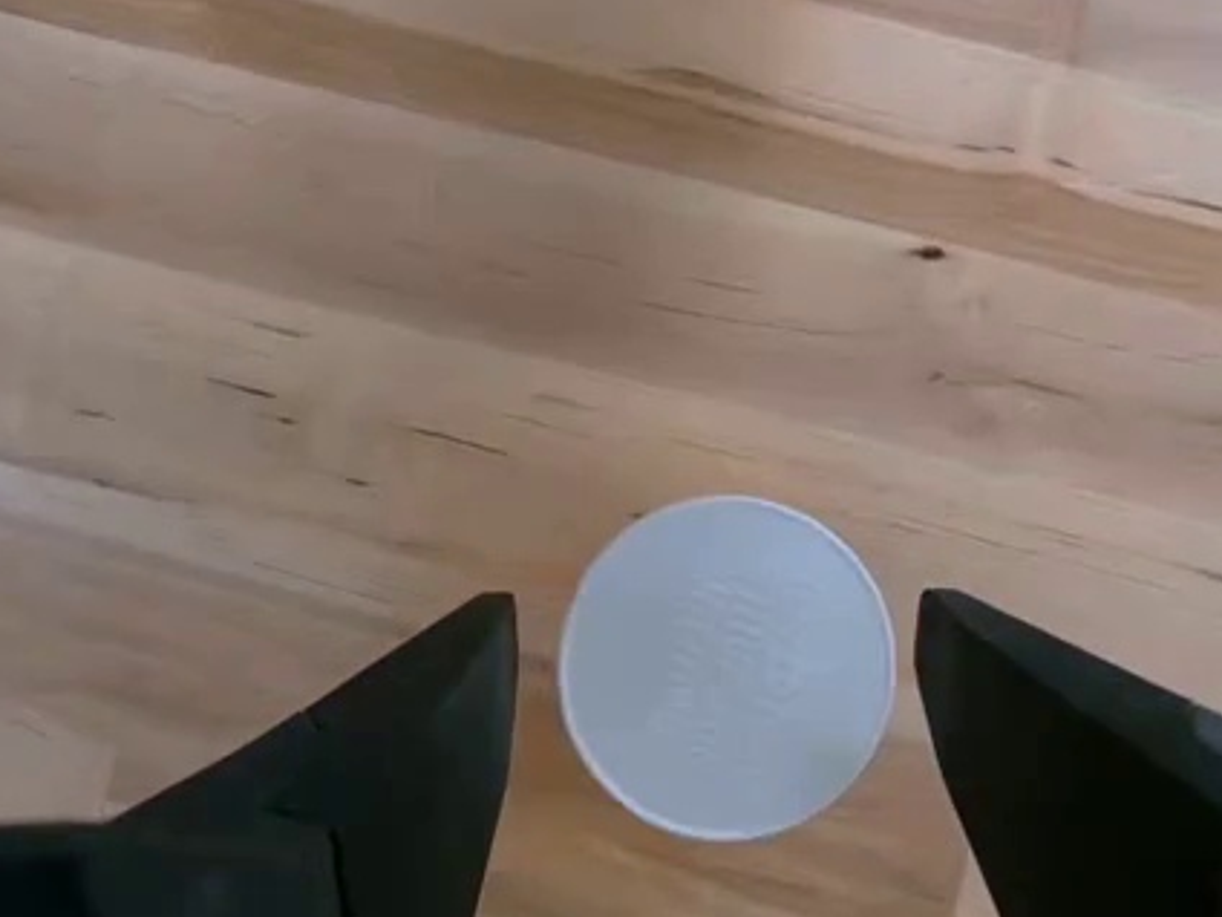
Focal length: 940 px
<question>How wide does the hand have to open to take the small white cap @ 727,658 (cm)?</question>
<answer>About 4.3 centimeters, judging by the image.</answer>
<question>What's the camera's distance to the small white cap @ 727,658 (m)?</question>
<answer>I'd estimate 0.121 meters.</answer>
